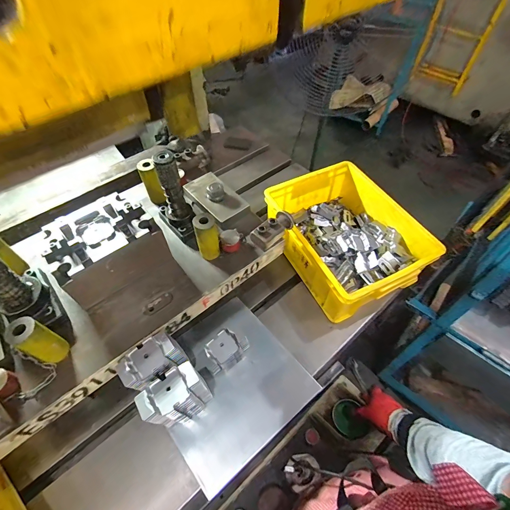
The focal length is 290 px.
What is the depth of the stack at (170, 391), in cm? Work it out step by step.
Opposite edges: (143, 420), (202, 377)
Physical size ≈ 12.0 cm
Size in the image = √((202 − 143)² + (420 − 377)²) = 73 px
Depth = focal length × physical size ÷ size in the image = 290 × 12.0 ÷ 73 = 47.7 cm
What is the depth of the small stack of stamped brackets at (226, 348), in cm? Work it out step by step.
Opposite edges: (212, 372), (247, 340)
Physical size ≈ 9.3 cm
Size in the image = √((247 − 212)² + (372 − 340)²) = 47 px
Depth = focal length × physical size ÷ size in the image = 290 × 9.3 ÷ 47 = 57.4 cm
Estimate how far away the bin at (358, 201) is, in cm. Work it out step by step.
Opposite edges: (308, 172), (390, 293)
Physical size ≈ 34.7 cm
Size in the image = √((390 − 308)² + (293 − 172)²) = 146 px
Depth = focal length × physical size ÷ size in the image = 290 × 34.7 ÷ 146 = 68.9 cm
